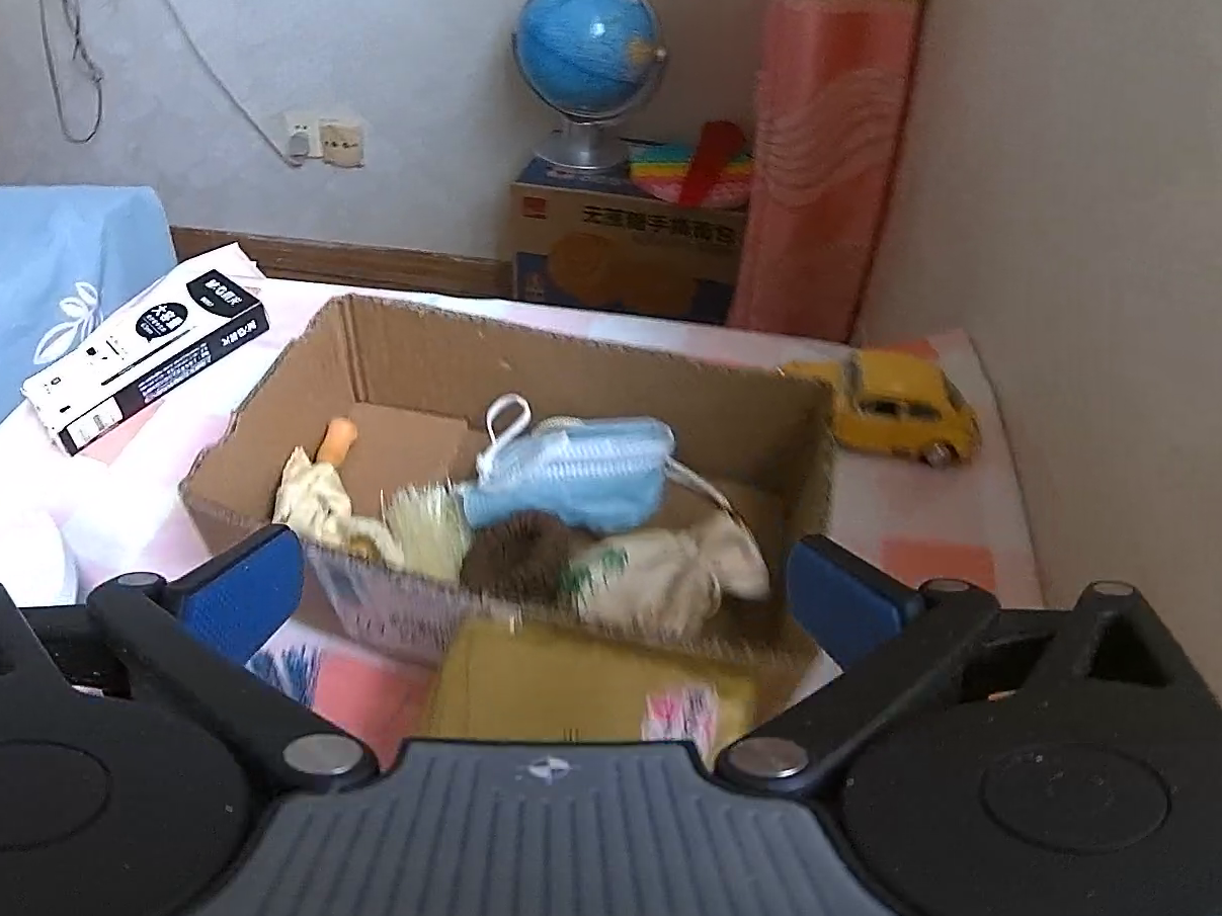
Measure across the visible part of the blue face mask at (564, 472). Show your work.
Real span ≈ 7.8 cm
Edge pixels: (478, 458), (663, 490)
Span in the image = √((663 - 478)² + (490 - 458)²) = 188 px
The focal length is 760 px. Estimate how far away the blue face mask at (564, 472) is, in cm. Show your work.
Distance = focal length × real span / span in the image = 760 × 7.8 / 188 = 31.5 cm
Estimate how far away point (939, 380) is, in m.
0.347
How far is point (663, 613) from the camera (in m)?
0.253
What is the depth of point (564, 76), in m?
0.949
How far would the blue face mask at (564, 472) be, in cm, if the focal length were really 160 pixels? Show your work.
Distance = focal length × real span / span in the image = 160 × 7.8 / 188 = 6.6 cm
